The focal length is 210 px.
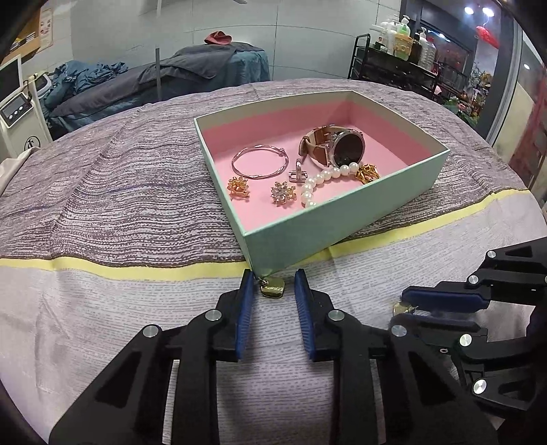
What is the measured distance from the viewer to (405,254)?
129mm

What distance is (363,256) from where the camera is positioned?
0.429ft

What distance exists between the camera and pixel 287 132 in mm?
224

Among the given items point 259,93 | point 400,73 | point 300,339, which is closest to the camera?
point 300,339

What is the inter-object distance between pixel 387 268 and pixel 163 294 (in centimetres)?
14.6

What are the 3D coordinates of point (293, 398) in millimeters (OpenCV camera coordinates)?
(10, 85, 74)

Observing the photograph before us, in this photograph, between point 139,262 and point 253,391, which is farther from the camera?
point 139,262

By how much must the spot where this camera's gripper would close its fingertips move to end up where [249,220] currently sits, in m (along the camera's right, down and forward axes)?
(-0.017, -0.035, 0.023)

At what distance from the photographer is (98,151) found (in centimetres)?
21.8

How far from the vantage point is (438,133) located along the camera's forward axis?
0.252 metres

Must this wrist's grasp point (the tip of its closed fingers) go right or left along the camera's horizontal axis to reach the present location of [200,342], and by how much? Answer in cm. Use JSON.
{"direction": "left", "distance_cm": 2.6}

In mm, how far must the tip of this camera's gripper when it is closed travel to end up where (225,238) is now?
42

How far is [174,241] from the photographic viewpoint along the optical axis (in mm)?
140

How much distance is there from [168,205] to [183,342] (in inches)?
4.93

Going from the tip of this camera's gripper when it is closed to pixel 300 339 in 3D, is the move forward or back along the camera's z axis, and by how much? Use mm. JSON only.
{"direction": "back", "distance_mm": 32}

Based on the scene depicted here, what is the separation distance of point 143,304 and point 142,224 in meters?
0.067

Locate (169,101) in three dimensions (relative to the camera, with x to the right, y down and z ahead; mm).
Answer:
(-209, -241, 338)

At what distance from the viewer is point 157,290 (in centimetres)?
11.3

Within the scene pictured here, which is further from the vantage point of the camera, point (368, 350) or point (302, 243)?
point (302, 243)

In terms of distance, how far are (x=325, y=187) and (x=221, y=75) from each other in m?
0.758

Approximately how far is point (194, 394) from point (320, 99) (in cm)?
26.7

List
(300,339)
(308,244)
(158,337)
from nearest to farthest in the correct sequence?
(158,337) → (300,339) → (308,244)

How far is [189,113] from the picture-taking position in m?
0.288

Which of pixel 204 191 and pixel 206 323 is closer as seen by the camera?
pixel 206 323

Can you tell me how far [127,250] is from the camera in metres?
0.128

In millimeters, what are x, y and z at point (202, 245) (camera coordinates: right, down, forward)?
(-48, 17, 137)

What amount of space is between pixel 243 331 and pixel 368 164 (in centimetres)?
19.1
